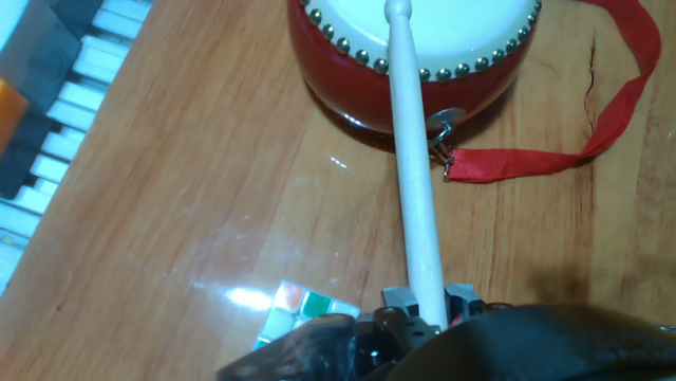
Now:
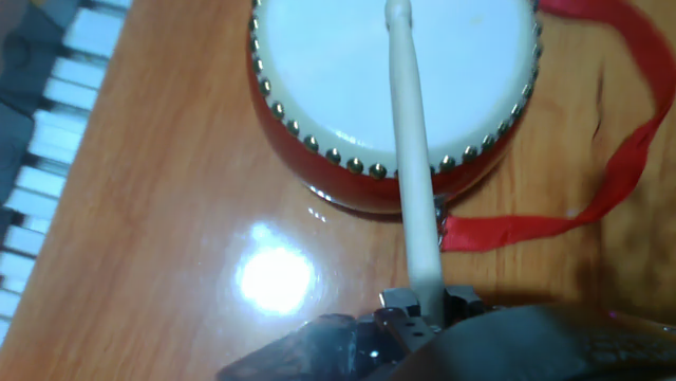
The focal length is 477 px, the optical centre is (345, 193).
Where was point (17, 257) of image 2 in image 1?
[52, 160]
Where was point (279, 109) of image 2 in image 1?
[317, 14]
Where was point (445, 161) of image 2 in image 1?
[460, 66]
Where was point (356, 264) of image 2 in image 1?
[368, 187]
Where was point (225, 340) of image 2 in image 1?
[243, 246]
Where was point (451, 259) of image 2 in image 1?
[456, 188]
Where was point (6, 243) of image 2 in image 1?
[44, 147]
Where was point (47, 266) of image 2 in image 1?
[80, 169]
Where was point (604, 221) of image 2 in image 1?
[596, 164]
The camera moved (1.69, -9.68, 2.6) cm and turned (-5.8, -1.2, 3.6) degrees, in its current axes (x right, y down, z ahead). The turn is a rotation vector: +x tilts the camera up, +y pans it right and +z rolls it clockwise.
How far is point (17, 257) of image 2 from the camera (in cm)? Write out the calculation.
In image 1: (52, 160)
Lens distortion: small
Corrected for the turn = (52, 160) rotated by (5.8, 1.2, -3.6) degrees = (60, 130)
Parallax in y = 130 − 257 = -127 px
Pixels from centre = 130 − 193 = -63 px
Depth = (focal length × move down − pixels from centre × move ahead) / parallax = (477 × (-9.68) − (-63) × 2.6) / (-127) = (-4617.36 − (-163.8)) / (-127) = -4453.56 / (-127) = 35.1 cm
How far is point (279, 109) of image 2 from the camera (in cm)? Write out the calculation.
In image 1: (317, 14)
Lens distortion: small
Corrected for the turn = (317, 14) rotated by (5.8, 1.2, -3.6) degrees = (313, -41)
Parallax in y = -41 − 109 = -150 px
Pixels from centre = -41 − 193 = -234 px
Depth = (focal length × move down − pixels from centre × move ahead) / parallax = (477 × (-9.68) − (-234) × 2.6) / (-150) = (-4617.36 − (-608.4)) / (-150) = -4008.96 / (-150) = 26.7 cm
